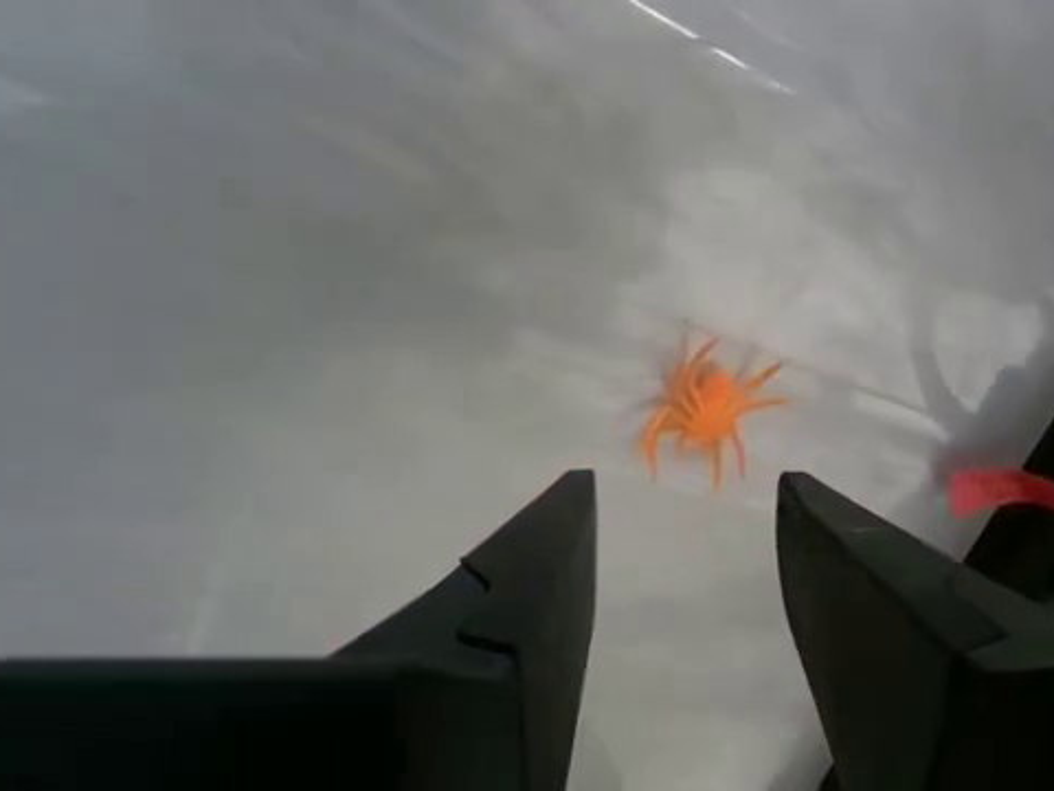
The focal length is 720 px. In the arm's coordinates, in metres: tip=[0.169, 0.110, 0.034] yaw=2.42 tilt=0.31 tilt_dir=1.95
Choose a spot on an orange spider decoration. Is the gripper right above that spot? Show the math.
Orange spider decoration: at (703, 407)
Where the gripper would land: (628, 386)
Gap right in the picture ~ 0.017 m
Gap up in the picture ~ -0.007 m
Picture right, in the arm's axes = (cos(yaw), sin(yaw)) = (cos(2.42), sin(2.42)) = (-0.751, 0.661)
Picture up, in the arm's axes = (-sin(yaw), cos(yaw)) = (-0.661, -0.751)
Move = gap right * picture right + gap up * picture up = 0.017 * (-0.751, 0.661) + (-0.007) * (-0.661, -0.751) = (-0.008, 0.016) m
Target = tip + move = (0.169, 0.110) + (-0.008, 0.016) = (0.161, 0.126) m
Length of the move = sqrt((-0.008)**2 + 0.016**2) = 0.018 m
Lined up (within 0.02 m)? 0.018 < 0.02, so yes
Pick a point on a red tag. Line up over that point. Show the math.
Red tag: at (1028, 495)
Where the gripper would land: (628, 386)
Gap right in the picture ~ 0.107 m
Gap up in the picture ~ -0.044 m
Picture right, in the arm's axes = (cos(yaw), sin(yaw)) = (cos(2.42), sin(2.42)) = (-0.751, 0.661)
Picture up, in the arm's axes = (-sin(yaw), cos(yaw)) = (-0.661, -0.751)
Move = gap right * picture right + gap up * picture up = 0.107 * (-0.751, 0.661) + (-0.044) * (-0.661, -0.751) = (-0.051, 0.104) m
Target = tip + move = (0.169, 0.110) + (-0.051, 0.104) = (0.118, 0.214) m
Length of the move = sqrt((-0.051)**2 + 0.104**2) = 0.116 m
Lined up before moving (within 0.02 m)? 0.116 >= 0.02, so no
